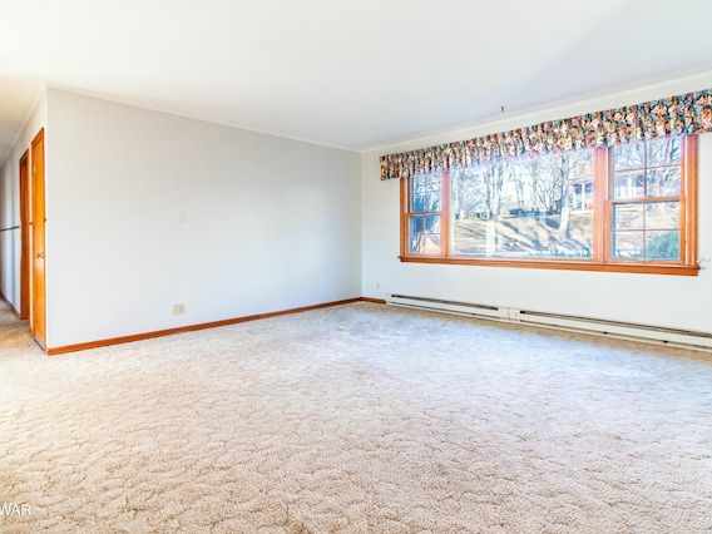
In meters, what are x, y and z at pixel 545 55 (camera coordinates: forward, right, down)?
(3.36, 1.47, -1.64)

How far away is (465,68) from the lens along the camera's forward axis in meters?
3.58

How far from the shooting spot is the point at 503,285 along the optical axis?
529 centimetres

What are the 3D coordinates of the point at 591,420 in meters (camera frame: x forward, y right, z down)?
(2.49, 1.35, 0.88)

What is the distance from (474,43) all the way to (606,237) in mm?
2592

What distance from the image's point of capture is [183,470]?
6.24 feet

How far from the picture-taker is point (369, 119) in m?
5.04

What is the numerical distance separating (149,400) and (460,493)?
2.03 meters

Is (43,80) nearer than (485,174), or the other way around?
(43,80)

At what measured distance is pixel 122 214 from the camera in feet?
13.7

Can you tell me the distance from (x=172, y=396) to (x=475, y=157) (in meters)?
4.39

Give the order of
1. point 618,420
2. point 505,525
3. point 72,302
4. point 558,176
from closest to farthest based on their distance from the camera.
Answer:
1. point 505,525
2. point 618,420
3. point 72,302
4. point 558,176

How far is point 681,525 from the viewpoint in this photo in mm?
1591

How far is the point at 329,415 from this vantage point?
2.53 metres

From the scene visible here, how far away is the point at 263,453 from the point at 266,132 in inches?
172

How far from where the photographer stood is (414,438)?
2.25 m

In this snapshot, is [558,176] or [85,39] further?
[558,176]

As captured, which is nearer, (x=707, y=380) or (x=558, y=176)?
(x=707, y=380)

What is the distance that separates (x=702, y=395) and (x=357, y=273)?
4.64 metres

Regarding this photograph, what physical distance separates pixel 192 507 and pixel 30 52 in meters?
3.39

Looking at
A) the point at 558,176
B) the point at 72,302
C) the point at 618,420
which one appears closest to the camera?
the point at 618,420

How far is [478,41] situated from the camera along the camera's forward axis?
3107 mm

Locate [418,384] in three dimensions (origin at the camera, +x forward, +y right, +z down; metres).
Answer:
(3.08, 0.44, 0.85)
